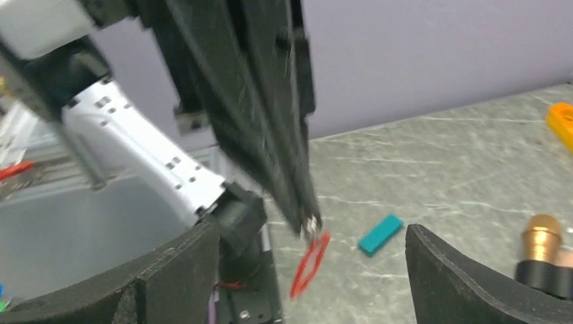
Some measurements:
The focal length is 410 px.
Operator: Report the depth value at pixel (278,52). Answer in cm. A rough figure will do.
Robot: Around 18 cm.
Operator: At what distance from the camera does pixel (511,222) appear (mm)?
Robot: The depth is 578 mm.
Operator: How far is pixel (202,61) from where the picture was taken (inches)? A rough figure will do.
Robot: I'd estimate 7 in.
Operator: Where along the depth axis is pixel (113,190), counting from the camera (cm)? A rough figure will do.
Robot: Maybe 77 cm.
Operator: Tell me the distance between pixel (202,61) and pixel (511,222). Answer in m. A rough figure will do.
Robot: About 0.57 m, straight-line.
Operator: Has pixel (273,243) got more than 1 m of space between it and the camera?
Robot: No
